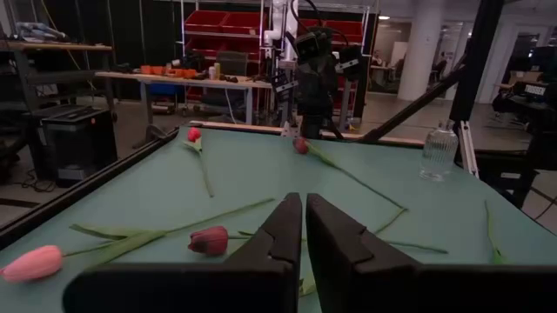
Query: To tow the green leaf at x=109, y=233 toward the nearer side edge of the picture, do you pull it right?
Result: No.
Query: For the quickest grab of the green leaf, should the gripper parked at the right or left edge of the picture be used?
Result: Left.
